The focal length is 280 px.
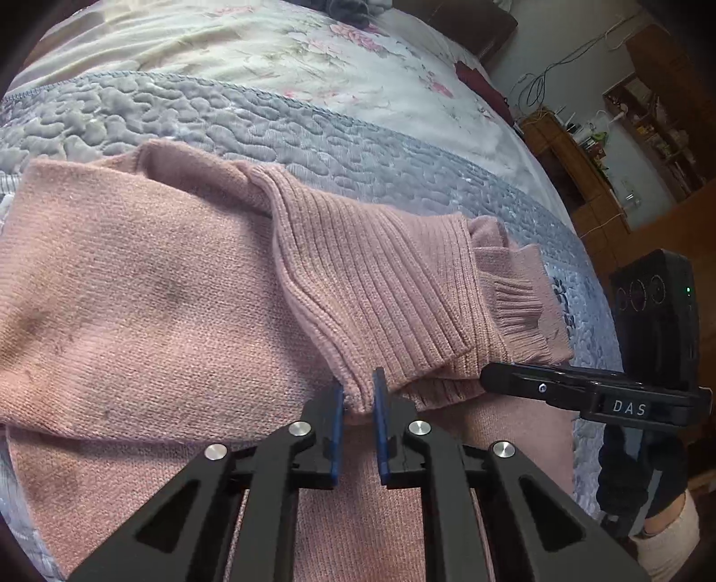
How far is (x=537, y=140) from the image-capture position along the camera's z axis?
1.454 meters

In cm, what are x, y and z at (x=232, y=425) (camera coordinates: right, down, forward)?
(-5.4, 5.2, 10.2)

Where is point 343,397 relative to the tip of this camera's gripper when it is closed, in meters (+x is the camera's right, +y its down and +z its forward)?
(-0.005, 0.002, -0.025)

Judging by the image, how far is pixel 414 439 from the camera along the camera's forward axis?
74mm

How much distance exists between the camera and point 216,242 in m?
0.129

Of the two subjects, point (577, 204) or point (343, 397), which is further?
point (577, 204)

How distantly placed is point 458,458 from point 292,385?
8.3 centimetres

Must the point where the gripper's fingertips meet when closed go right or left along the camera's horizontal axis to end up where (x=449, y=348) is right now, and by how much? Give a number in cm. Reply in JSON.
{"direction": "right", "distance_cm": 5.3}

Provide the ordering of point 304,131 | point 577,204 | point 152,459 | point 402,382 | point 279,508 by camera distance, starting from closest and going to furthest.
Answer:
point 279,508
point 152,459
point 402,382
point 304,131
point 577,204

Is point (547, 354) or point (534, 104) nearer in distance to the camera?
point (547, 354)

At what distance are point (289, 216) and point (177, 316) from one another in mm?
77

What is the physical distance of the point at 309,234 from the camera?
0.142m

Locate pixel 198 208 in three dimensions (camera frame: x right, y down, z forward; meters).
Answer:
(-0.089, -0.054, 0.128)

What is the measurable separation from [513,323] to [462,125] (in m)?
0.448

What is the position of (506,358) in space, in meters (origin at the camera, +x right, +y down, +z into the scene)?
(0.107, 0.039, 0.174)

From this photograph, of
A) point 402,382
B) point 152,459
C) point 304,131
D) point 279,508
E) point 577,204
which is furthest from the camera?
point 577,204

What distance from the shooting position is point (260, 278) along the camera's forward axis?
137mm

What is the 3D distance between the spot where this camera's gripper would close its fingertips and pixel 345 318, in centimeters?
2.9

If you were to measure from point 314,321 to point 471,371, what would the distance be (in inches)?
4.17

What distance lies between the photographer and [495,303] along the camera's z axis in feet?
0.760

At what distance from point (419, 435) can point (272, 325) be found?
89 mm

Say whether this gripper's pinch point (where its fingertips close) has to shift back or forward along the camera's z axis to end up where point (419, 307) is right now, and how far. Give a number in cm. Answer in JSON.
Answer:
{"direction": "forward", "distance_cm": 2.3}

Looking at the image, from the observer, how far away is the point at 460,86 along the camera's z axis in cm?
63.2

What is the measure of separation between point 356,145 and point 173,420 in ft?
0.943

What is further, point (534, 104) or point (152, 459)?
point (534, 104)

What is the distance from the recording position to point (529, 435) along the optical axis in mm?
200

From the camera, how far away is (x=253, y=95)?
0.671 feet
